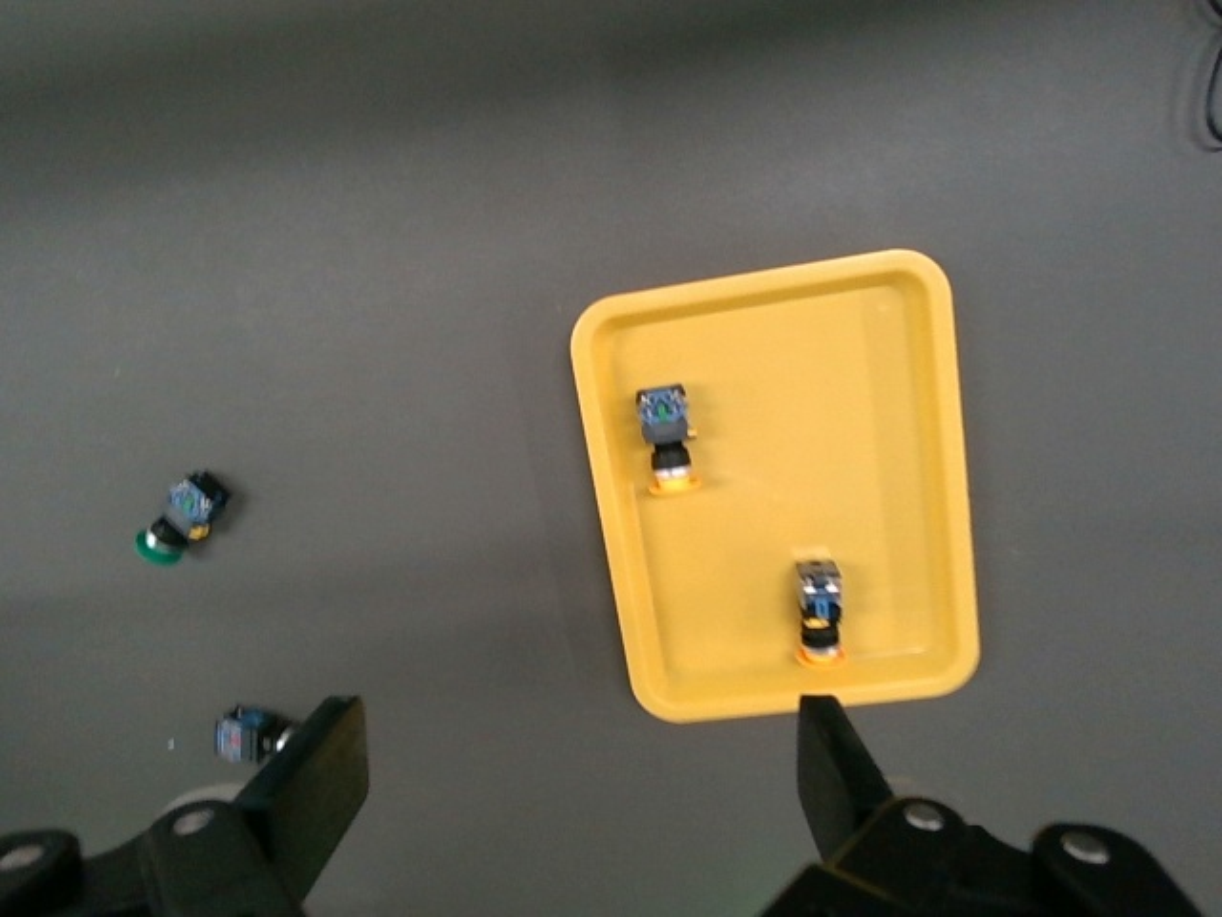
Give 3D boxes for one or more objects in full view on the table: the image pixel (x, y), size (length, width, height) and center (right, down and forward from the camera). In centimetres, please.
- yellow tray: [825, 402], [32.9, 26.3, 2.9], [12.5, 3.0, 55.2] cm

